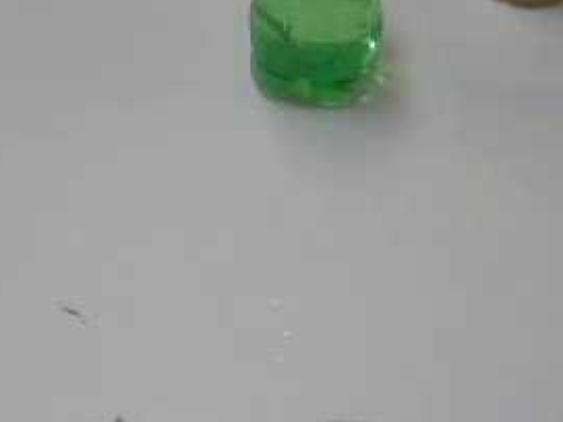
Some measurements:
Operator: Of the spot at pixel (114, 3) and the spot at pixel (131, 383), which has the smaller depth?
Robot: spot at pixel (131, 383)
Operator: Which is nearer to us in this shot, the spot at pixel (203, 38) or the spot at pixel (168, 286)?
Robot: spot at pixel (168, 286)
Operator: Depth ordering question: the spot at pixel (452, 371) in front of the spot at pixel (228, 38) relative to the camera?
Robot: yep
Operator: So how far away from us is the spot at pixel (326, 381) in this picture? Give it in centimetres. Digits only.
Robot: 38.0
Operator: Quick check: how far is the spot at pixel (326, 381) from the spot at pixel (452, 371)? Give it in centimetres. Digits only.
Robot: 4.8
